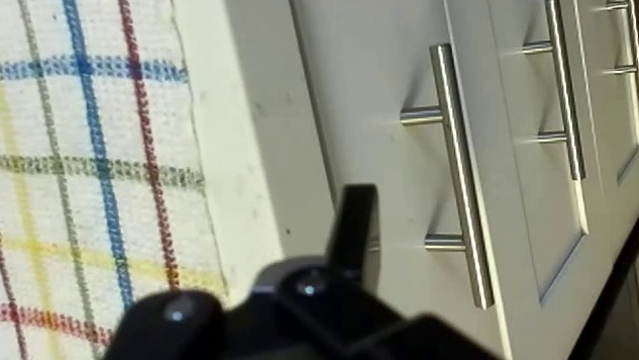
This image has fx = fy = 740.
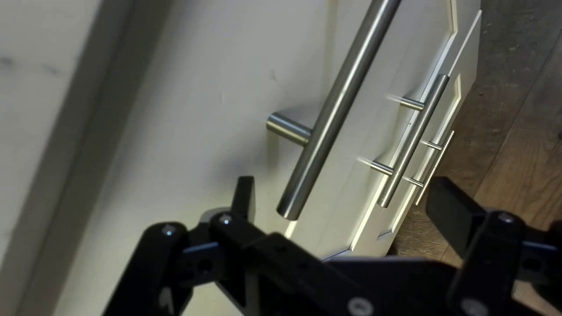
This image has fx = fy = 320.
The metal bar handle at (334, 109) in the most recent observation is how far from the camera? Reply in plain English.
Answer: Looks like 5.6 inches.
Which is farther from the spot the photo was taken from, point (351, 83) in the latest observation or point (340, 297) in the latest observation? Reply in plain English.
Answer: It would be point (351, 83) in the latest observation.
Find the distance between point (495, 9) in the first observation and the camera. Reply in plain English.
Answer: Approximately 21.3 inches.
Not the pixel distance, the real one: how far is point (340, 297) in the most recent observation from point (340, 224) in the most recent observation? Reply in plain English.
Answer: About 11.4 inches, straight-line.
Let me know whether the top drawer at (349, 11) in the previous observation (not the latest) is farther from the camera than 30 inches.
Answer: nope
